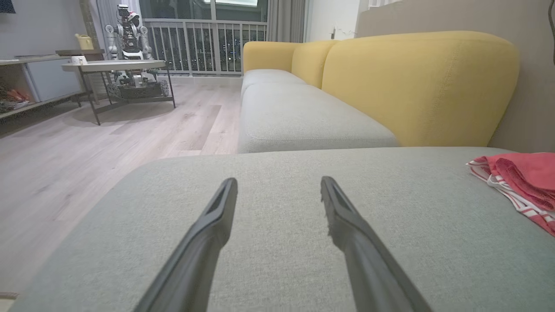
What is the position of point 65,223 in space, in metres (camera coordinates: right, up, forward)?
(-0.823, -0.288, 0.790)

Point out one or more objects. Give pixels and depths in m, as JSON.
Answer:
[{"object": "low table", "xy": [116, 69], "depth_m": 1.556}]

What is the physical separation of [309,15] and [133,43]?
7.336 feet

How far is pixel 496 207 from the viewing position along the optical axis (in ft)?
1.037

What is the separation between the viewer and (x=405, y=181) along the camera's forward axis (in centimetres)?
37.4

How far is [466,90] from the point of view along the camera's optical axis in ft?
2.055

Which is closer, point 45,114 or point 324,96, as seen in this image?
point 324,96

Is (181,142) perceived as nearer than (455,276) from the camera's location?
No

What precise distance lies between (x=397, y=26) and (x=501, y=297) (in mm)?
1452

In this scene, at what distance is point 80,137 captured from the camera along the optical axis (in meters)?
1.441

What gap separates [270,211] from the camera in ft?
1.004

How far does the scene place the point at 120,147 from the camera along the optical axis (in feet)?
4.342

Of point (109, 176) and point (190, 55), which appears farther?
point (190, 55)

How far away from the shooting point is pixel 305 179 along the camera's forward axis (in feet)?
1.248

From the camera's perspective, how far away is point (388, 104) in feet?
2.795

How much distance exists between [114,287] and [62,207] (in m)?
0.978

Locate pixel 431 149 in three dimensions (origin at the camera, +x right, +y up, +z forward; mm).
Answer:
(400, 2, 537)

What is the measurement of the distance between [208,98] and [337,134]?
2120mm
